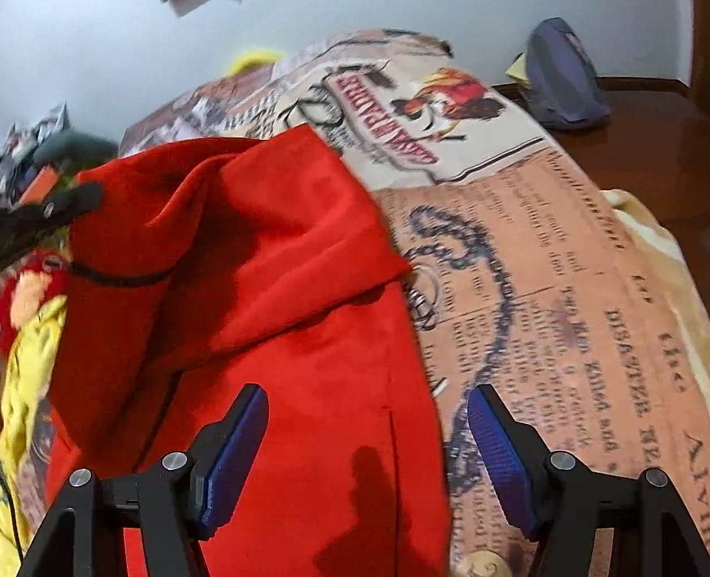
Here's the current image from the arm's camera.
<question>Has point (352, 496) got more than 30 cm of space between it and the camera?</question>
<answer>no</answer>
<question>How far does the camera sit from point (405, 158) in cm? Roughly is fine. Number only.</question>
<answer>36</answer>
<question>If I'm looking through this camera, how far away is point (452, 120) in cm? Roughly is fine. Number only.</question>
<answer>39</answer>
